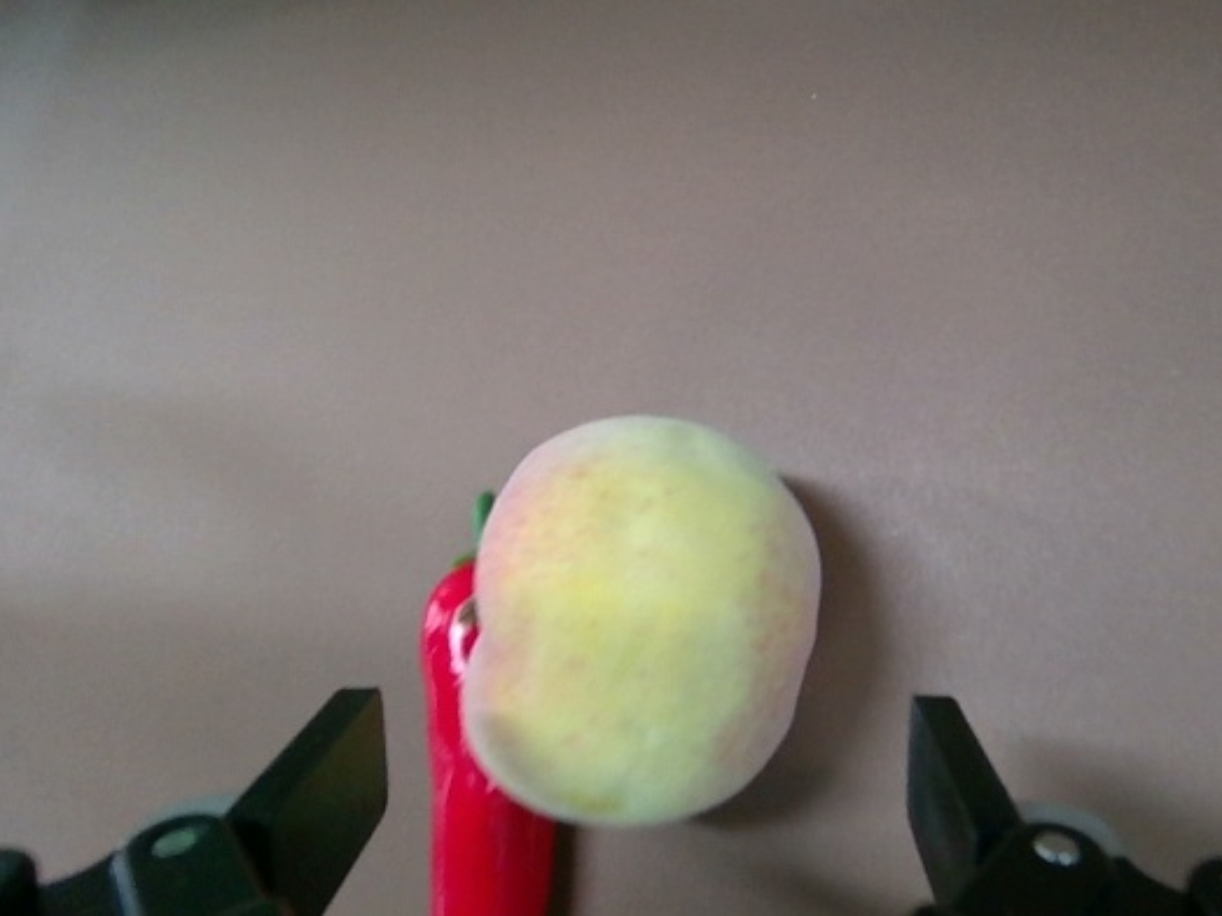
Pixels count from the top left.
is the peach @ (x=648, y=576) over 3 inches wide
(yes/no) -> no
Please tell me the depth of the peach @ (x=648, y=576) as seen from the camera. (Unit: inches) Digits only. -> 6.1
